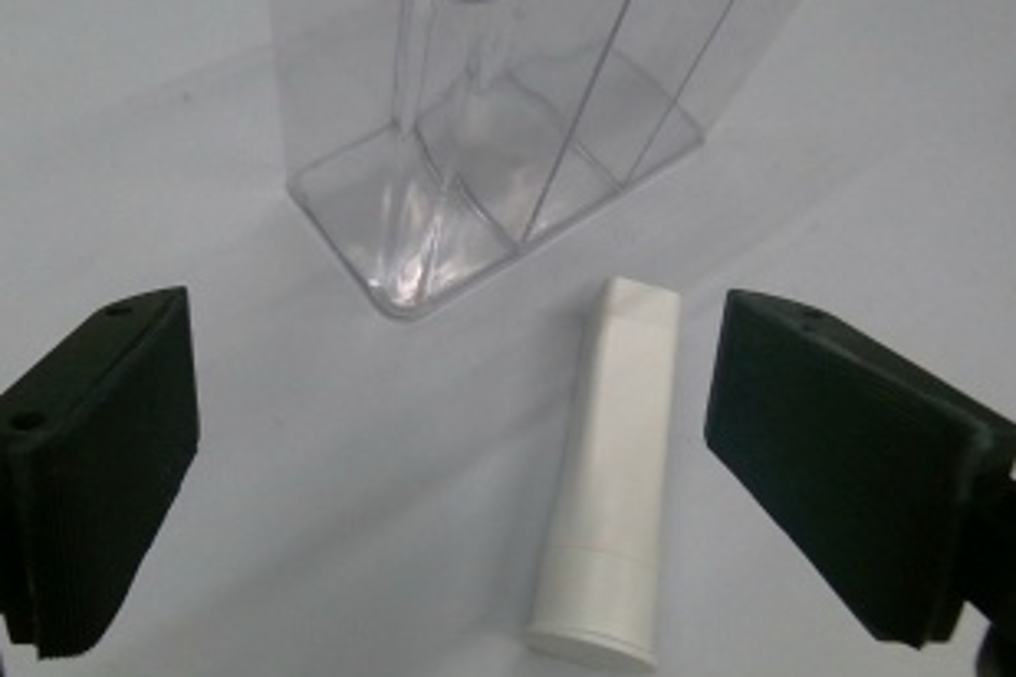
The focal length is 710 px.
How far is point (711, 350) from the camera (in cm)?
19.4
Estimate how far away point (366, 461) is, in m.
0.17
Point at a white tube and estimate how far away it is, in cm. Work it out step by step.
Pixel: (613, 474)
Opposite edges: (588, 662), (620, 279)
Apparent size = √((620 - 588)² + (662 - 279)²) = 384 px
Actual size ≈ 8.8 cm
Depth = focal length × actual size / apparent size = 710 × 8.8 / 384 = 16.3 cm
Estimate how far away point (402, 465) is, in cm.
17.3
